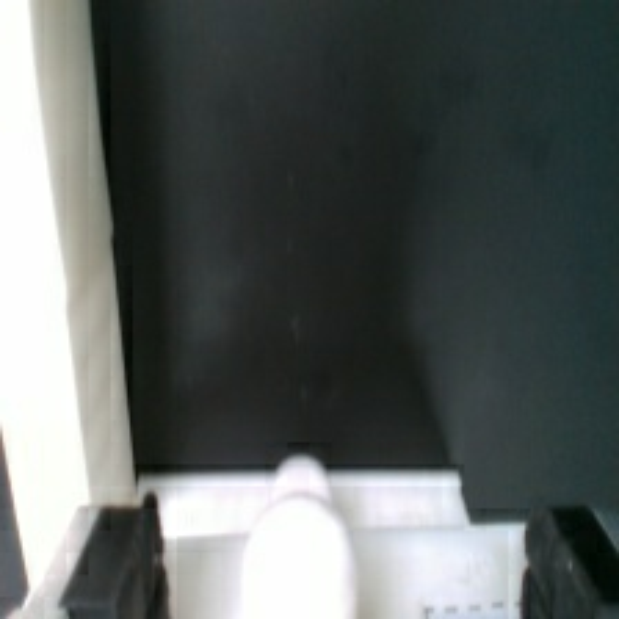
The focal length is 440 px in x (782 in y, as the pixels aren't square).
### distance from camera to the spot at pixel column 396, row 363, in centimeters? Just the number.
14.7

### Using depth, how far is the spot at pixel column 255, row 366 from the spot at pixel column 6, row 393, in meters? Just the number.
0.067

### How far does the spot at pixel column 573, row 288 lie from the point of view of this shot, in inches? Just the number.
5.6

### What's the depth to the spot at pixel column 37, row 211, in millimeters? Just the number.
99

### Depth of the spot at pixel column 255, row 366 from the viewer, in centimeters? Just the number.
14.5

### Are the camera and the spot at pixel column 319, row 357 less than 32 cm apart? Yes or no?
Yes.

